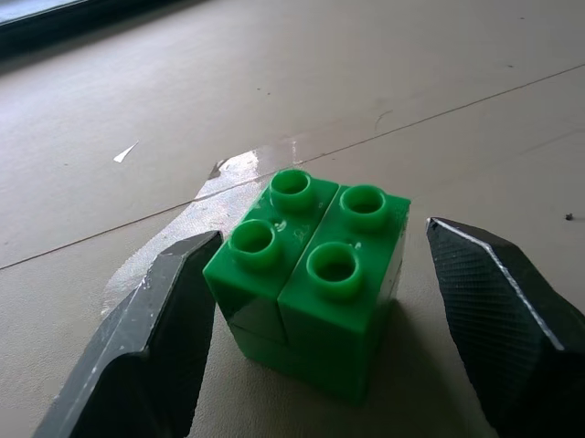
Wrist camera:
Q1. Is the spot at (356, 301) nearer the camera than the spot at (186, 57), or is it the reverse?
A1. the spot at (356, 301)

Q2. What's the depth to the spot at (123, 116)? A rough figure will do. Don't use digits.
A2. nineteen centimetres

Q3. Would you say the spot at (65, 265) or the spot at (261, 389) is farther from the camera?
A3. the spot at (65, 265)

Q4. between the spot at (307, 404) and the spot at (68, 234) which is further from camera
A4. the spot at (68, 234)

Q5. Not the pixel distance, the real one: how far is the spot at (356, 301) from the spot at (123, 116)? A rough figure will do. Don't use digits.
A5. eighteen centimetres

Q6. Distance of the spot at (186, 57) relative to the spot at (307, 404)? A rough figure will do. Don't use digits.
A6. twenty-three centimetres

